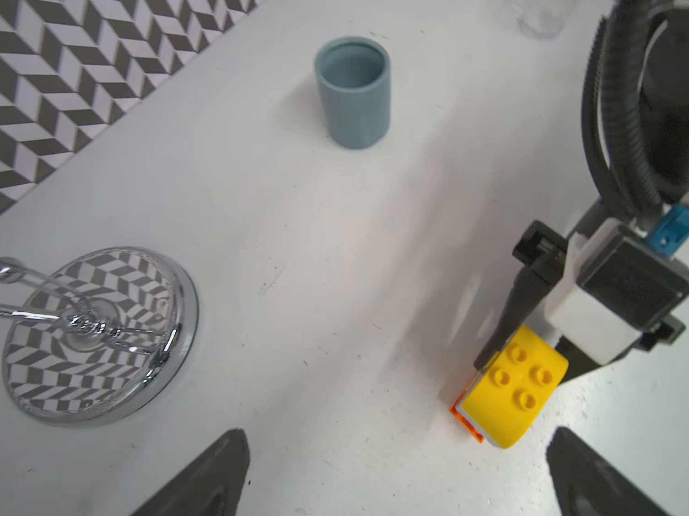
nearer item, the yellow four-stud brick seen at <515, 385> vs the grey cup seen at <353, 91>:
the yellow four-stud brick
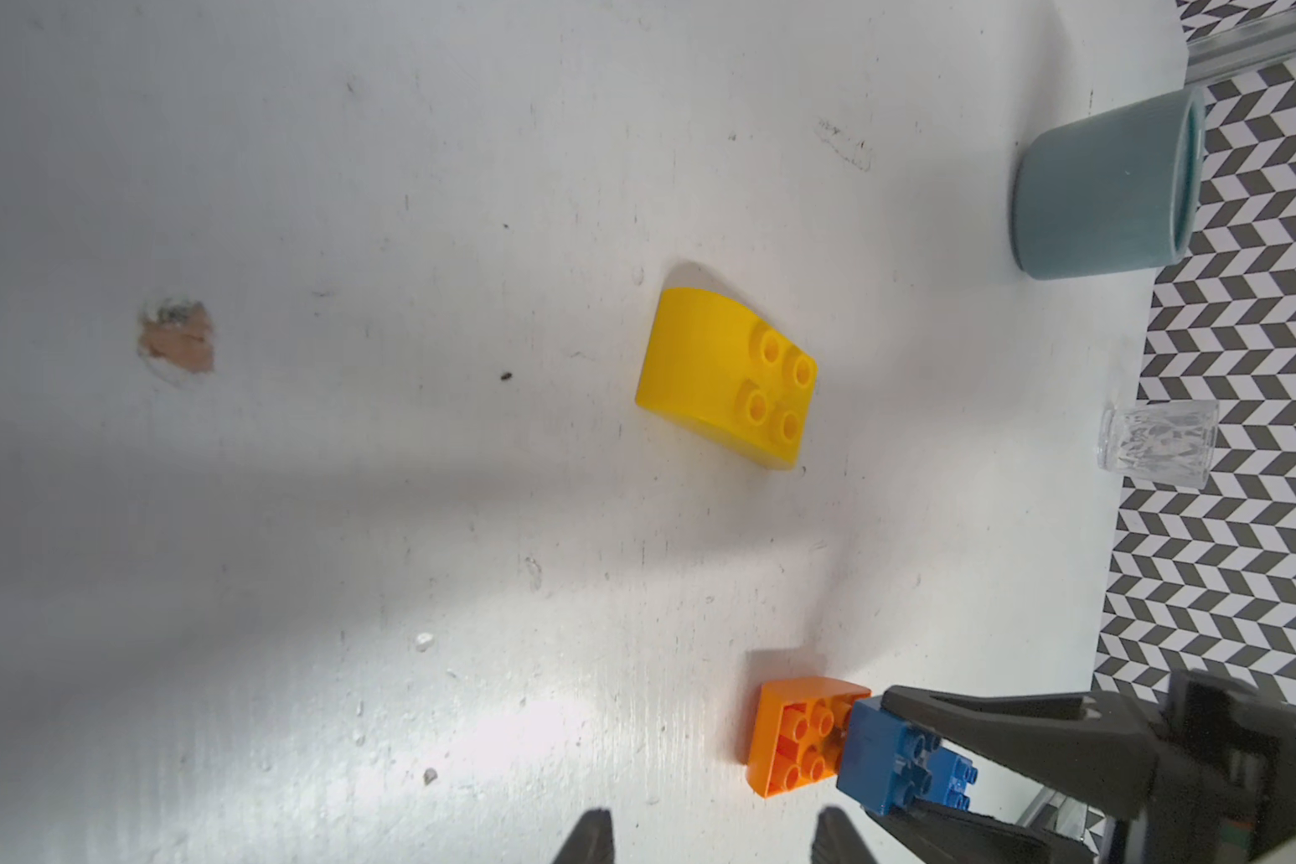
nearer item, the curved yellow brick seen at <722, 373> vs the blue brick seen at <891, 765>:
the curved yellow brick
